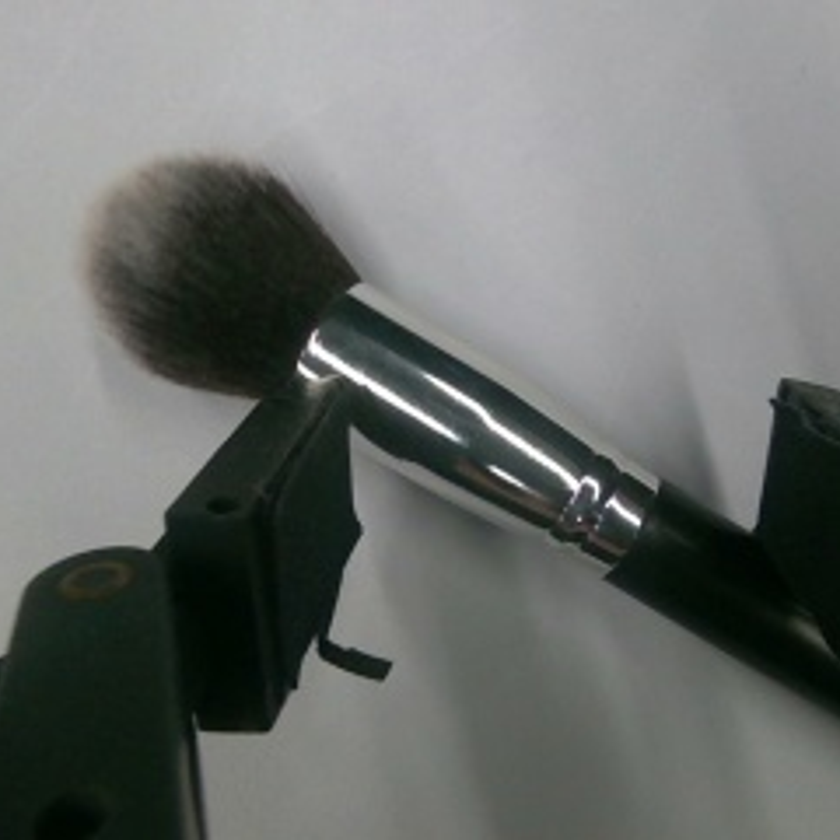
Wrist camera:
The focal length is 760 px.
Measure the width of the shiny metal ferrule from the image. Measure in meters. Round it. 0.02
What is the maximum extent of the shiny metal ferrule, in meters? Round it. 0.05
